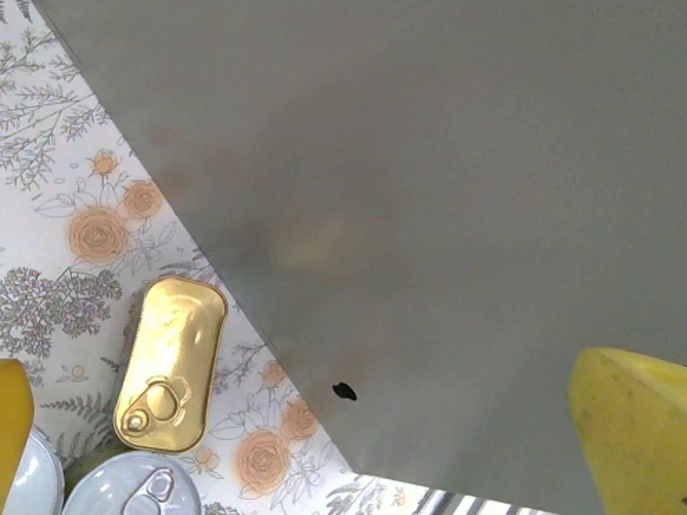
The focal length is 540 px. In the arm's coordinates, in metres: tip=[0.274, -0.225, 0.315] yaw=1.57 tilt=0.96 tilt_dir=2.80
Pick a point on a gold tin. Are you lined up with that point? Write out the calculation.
Gold tin: at (171, 364)
Going straight down, the gripper lands at: (99, 419)
Gap right in the picture ~ 0.033 m
Gap up in the picture ~ 0.029 m
Picture right, in the arm's axes = (cos(yaw), sin(yaw)) = (cos(1.57), sin(1.57)) = (0.001, 1.000)
Picture up, in the arm's axes = (-sin(yaw), cos(yaw)) = (-1.000, 0.001)
Move = gap right * picture right + gap up * picture up = 0.033 * (0.001, 1.000) + 0.029 * (-1.000, 0.001) = (-0.029, 0.033) m
New position = tip + move = (0.274, -0.225) + (-0.029, 0.033) = (0.245, -0.192) m
Length of the move = sqrt((-0.029)**2 + 0.033**2) = 0.044 m
Lined up (within 0.02 m)? 0.044 >= 0.02, so no
